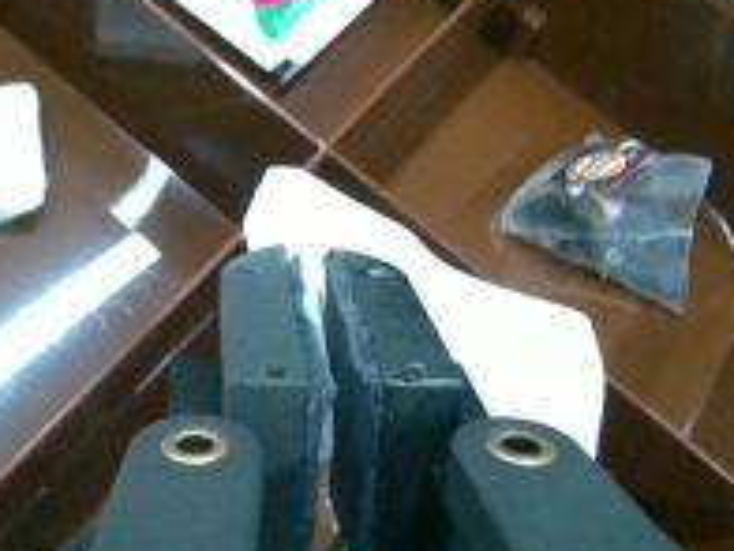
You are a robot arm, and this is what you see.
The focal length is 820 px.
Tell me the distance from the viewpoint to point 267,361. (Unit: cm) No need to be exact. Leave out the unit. 8
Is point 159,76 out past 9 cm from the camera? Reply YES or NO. YES
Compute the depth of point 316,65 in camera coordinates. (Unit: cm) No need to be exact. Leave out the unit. 25
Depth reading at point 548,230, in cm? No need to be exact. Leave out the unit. 25
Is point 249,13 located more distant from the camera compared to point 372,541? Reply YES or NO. YES
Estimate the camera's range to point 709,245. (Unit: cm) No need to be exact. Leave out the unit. 28
